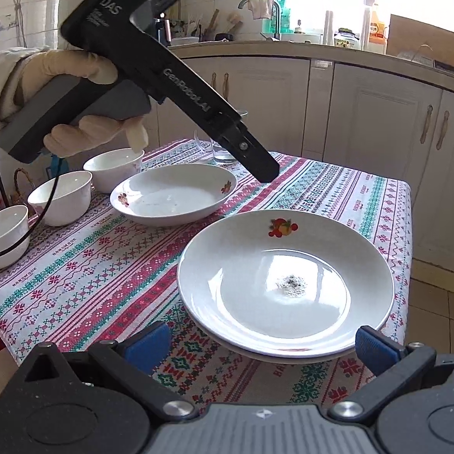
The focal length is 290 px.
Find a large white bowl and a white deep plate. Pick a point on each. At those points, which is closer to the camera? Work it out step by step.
Large white bowl: pixel (173, 195), depth ~ 42.1 cm
White deep plate: pixel (281, 284), depth ~ 26.5 cm
Comparison: 26.5 < 42.1
Answer: white deep plate
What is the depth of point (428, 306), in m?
0.997
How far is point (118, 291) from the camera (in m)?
0.259
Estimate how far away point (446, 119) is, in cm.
73.4
